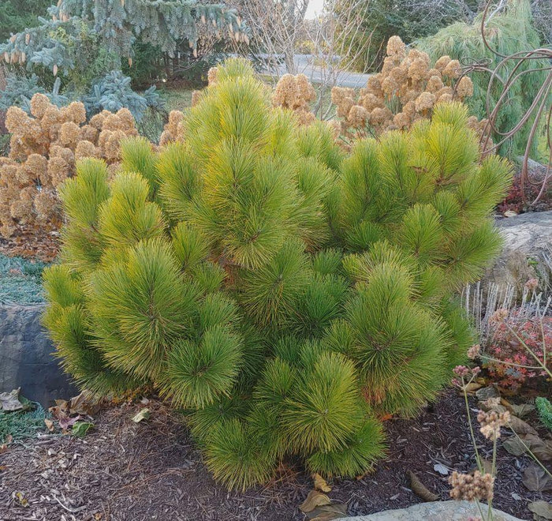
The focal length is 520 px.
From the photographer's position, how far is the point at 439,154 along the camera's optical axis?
216 centimetres

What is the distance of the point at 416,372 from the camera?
5.98ft

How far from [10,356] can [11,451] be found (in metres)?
0.58

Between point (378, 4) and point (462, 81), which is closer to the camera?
point (462, 81)

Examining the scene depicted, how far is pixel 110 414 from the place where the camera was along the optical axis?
2.55m

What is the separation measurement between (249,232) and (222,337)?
0.36m

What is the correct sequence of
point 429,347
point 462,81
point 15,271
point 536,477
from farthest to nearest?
point 462,81 → point 15,271 → point 536,477 → point 429,347

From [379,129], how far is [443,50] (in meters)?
2.93

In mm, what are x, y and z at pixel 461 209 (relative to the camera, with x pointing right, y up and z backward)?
(796, 218, -2238)

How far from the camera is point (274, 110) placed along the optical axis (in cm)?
204

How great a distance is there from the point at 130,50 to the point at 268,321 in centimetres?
763

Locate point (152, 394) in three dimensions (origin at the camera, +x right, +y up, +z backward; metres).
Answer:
(-0.63, -0.68, -2.67)

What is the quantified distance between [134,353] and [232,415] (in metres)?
0.48

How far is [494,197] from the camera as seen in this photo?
228cm

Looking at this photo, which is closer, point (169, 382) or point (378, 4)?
point (169, 382)

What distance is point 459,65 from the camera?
556 cm

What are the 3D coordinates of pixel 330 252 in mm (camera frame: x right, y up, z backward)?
(220, 34, -2129)

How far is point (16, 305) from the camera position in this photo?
299 centimetres

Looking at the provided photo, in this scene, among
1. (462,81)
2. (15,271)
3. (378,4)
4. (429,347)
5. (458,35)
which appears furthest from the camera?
(378,4)

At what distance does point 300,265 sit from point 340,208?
0.45 metres

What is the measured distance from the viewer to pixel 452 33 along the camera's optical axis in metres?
7.48

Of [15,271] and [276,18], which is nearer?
[15,271]

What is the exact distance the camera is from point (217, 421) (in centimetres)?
198
